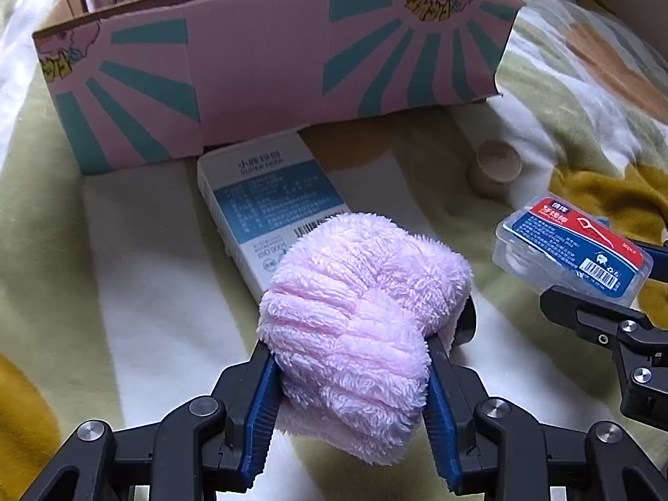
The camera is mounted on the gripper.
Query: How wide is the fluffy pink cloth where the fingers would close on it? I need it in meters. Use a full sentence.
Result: Side to side, the width of the fluffy pink cloth is about 0.050 m.
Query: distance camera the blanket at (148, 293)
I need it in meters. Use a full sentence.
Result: The camera sees the blanket at a depth of 0.185 m.
